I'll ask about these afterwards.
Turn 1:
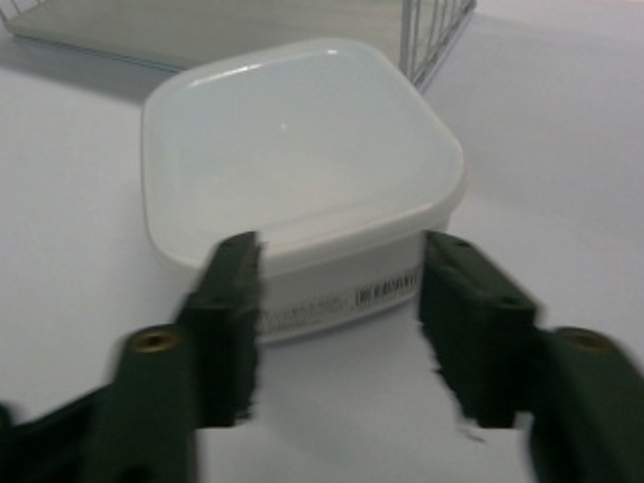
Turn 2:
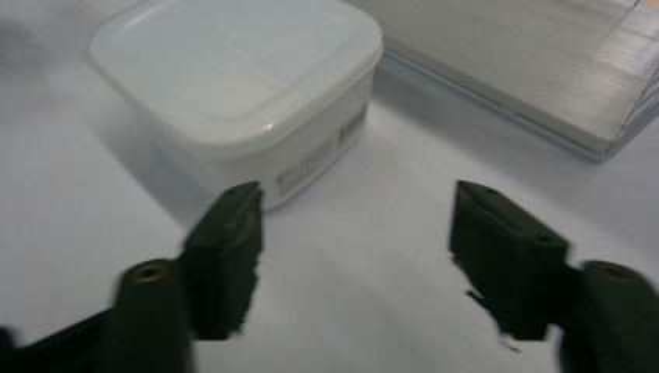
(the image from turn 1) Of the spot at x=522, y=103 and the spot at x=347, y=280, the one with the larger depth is the spot at x=522, y=103.
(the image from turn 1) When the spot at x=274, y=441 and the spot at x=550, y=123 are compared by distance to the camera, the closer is the spot at x=274, y=441.
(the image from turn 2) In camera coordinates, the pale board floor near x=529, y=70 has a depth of 217 mm.
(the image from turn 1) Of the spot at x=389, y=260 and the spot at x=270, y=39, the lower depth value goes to the spot at x=389, y=260.
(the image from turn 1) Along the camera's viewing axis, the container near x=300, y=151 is 163 mm out.
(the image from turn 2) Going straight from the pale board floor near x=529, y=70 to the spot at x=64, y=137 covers 303 mm.
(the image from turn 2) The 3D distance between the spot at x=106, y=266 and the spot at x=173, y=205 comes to 43 mm.
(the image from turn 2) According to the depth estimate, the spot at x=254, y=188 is 94 mm from the camera.
